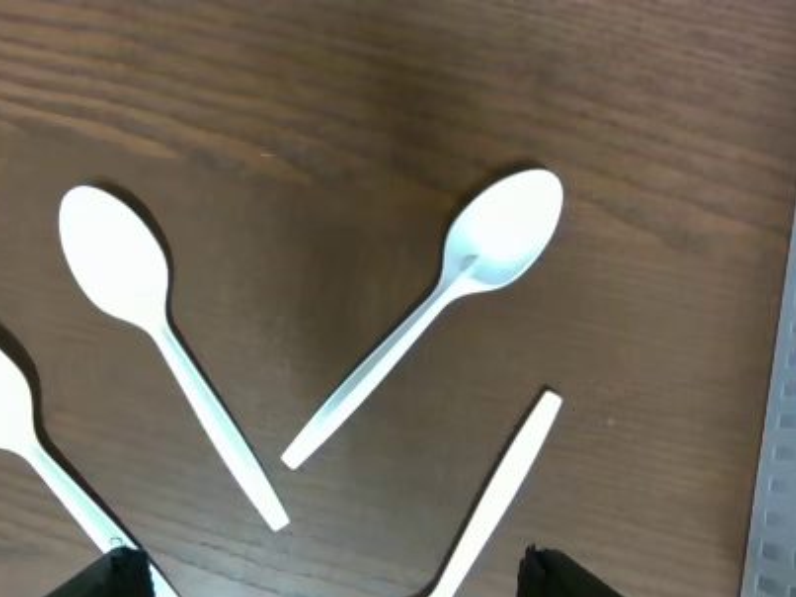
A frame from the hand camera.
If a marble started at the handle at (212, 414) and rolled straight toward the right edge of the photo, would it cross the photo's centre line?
yes
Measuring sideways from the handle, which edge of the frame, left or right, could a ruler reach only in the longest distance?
right
